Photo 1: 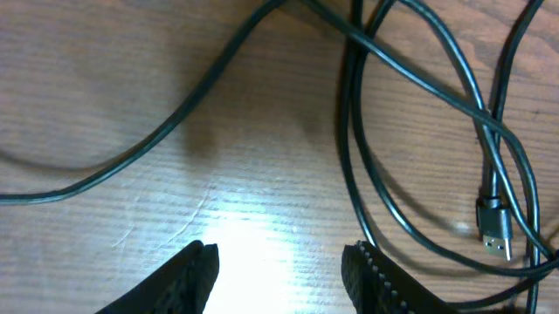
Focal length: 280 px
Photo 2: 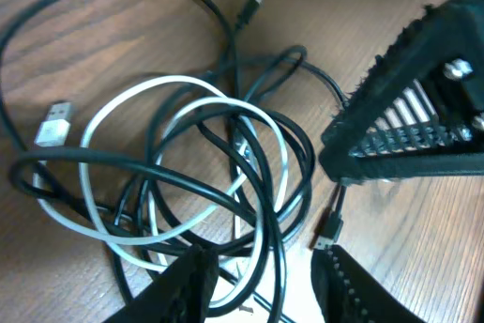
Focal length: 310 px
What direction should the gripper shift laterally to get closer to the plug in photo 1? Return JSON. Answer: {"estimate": "right"}
